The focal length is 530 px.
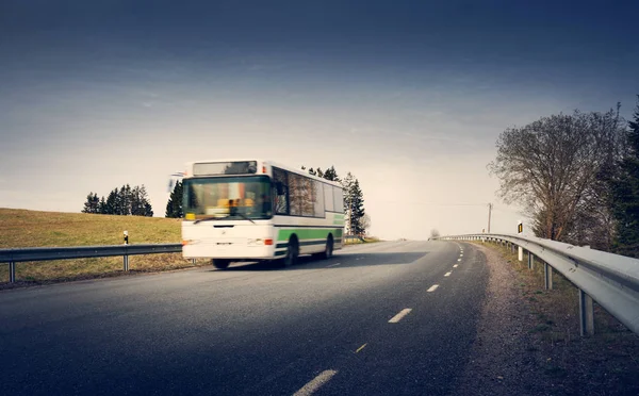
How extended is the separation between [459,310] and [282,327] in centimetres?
298

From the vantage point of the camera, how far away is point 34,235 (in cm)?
3378

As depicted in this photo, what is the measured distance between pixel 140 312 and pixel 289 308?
2.31m

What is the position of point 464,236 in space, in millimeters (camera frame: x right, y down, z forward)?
(16942, 4530, 62094)

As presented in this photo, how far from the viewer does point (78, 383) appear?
452 cm

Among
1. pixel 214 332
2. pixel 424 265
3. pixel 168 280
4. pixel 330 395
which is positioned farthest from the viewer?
pixel 424 265

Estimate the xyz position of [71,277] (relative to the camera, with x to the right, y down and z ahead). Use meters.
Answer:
(-6.78, 2.17, 14.58)

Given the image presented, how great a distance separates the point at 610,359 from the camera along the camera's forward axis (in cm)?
523

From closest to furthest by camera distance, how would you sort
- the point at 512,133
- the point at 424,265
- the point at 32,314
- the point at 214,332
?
the point at 214,332 < the point at 32,314 < the point at 424,265 < the point at 512,133

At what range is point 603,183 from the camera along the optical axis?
117 feet

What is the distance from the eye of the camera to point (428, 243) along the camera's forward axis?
44.8 metres

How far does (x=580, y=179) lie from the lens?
124ft

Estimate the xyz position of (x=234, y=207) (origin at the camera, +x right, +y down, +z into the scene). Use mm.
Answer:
(-2572, 275, 16188)

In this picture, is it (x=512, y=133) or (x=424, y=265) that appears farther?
(x=512, y=133)

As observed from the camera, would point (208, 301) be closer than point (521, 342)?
No

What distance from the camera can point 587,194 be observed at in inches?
1487

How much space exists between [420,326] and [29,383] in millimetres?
4566

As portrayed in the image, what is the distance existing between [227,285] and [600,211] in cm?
3281

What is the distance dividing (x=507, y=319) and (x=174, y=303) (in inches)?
211

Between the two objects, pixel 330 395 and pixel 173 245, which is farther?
pixel 173 245

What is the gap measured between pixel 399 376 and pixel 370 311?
3548 mm

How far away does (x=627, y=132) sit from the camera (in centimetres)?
3381

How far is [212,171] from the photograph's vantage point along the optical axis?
16578mm
